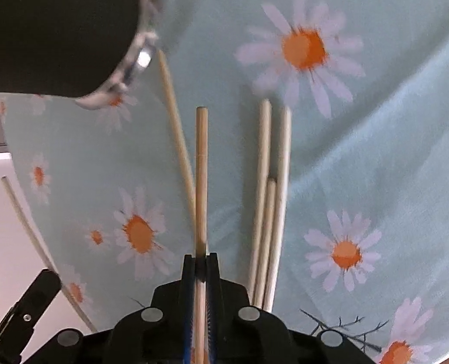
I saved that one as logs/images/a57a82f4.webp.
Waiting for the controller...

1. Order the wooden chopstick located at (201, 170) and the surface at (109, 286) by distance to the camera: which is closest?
wooden chopstick located at (201, 170)
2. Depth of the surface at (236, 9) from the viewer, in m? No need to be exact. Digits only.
0.13
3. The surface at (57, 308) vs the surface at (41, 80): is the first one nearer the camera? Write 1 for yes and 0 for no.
0
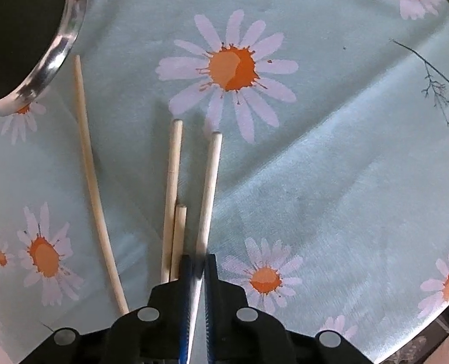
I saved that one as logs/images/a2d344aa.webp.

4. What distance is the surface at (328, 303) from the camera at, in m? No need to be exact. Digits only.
0.12
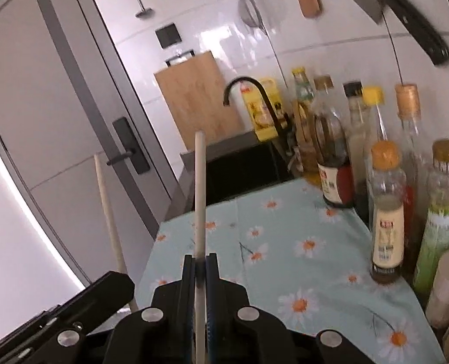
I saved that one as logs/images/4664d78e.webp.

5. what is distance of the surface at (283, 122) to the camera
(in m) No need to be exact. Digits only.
0.99
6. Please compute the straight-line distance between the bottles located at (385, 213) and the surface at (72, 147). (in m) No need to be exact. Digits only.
1.32
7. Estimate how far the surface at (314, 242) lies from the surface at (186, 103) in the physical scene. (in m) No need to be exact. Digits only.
0.81
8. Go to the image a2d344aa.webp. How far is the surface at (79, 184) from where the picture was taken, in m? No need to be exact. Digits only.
0.13
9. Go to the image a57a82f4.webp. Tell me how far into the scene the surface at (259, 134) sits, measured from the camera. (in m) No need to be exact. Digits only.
0.13
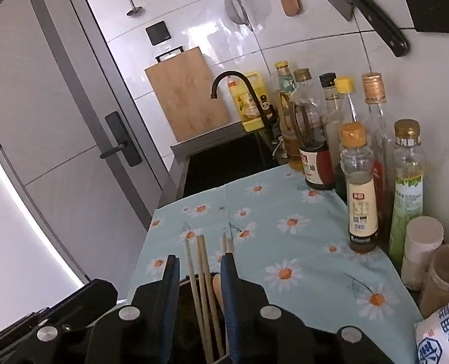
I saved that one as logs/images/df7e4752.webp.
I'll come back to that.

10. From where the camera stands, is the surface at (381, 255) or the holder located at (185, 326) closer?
holder located at (185, 326)
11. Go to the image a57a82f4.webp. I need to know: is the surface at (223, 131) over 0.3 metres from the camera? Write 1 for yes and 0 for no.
0
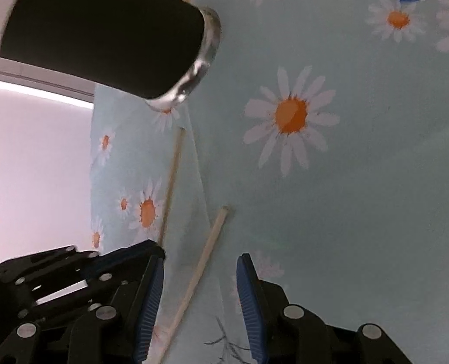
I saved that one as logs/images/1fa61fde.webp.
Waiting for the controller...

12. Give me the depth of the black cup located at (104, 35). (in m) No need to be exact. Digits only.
0.16
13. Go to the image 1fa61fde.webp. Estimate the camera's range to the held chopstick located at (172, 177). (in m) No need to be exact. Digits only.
0.22
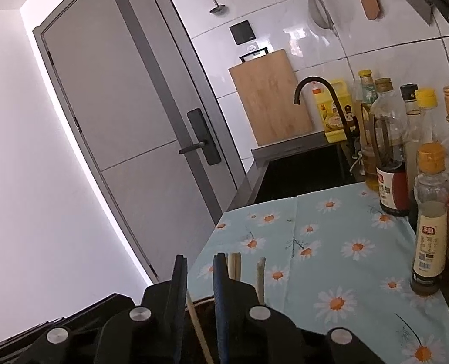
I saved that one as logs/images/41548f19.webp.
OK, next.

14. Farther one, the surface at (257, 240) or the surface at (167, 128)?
surface at (167, 128)
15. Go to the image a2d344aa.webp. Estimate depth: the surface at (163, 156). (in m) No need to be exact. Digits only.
0.13
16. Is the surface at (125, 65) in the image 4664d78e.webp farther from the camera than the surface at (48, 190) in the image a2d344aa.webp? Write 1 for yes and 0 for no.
1
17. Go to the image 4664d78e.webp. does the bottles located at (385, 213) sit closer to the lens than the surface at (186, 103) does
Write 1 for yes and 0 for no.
1
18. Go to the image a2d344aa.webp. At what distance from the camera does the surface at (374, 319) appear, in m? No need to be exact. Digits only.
0.12
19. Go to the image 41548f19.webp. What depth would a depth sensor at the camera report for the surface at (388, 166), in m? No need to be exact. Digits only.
0.44
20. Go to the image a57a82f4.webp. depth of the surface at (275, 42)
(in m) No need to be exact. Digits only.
0.12
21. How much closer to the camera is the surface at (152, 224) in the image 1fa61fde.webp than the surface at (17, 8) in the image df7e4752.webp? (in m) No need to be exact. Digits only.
0.60
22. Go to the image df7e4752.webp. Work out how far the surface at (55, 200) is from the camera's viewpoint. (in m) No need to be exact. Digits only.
1.32
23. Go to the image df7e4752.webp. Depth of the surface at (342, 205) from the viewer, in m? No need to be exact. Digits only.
0.50
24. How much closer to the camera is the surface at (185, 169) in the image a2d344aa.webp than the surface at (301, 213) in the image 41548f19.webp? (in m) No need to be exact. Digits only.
0.49
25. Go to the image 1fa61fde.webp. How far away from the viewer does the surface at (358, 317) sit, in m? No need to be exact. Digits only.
0.11
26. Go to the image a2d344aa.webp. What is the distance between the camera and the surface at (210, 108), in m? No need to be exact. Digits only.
0.12
